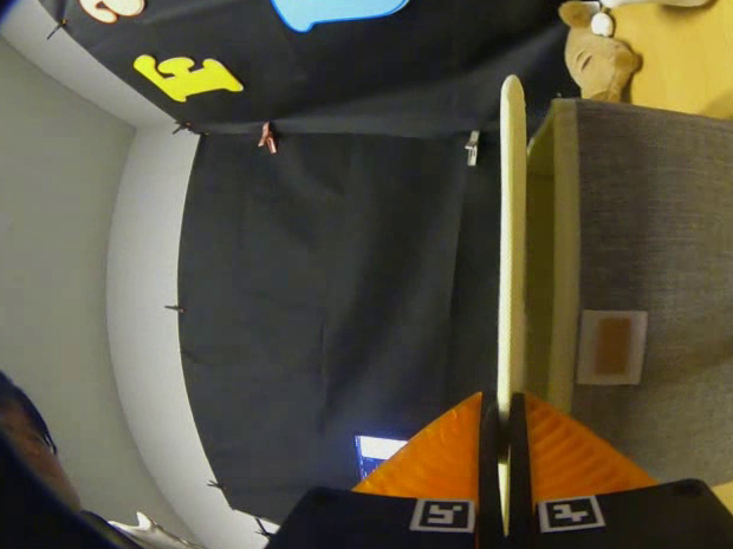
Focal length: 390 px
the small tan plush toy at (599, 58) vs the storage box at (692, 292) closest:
storage box
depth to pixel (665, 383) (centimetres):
13.3
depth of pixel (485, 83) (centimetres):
80.4
